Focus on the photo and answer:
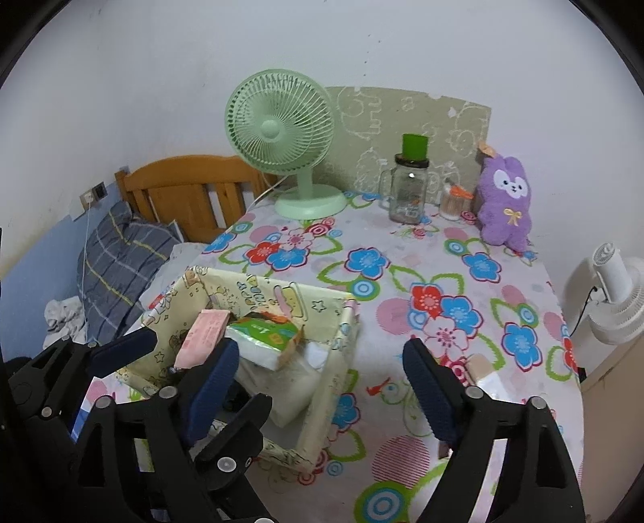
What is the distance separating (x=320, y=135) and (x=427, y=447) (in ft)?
1.566

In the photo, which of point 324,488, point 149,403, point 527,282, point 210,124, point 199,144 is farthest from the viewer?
point 199,144

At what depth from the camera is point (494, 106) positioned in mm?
360

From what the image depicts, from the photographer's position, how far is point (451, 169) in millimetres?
509

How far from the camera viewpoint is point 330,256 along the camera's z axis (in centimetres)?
43.4

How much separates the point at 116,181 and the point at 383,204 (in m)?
1.308

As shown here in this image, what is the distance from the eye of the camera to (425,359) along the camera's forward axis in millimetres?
94

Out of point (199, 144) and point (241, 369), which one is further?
point (199, 144)

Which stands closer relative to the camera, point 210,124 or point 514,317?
point 514,317

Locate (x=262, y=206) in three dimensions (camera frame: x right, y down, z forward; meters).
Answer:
(-0.147, -0.178, 0.607)

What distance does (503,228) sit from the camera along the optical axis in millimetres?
405

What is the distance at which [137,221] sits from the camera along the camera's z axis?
93.6 centimetres

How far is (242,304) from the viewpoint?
27.3 centimetres

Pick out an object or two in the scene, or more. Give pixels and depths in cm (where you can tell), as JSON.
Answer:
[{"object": "purple plush", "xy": [505, 201], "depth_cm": 39.4}, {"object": "table", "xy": [403, 250], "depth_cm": 43.6}, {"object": "glass jug", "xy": [411, 189]}, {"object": "green-topped tissue pack", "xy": [266, 338], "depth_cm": 20.2}]

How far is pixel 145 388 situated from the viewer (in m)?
0.152

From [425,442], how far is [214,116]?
2.957 ft

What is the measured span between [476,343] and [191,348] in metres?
0.345

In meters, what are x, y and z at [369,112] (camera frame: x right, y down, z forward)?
(0.119, -0.392, 0.495)
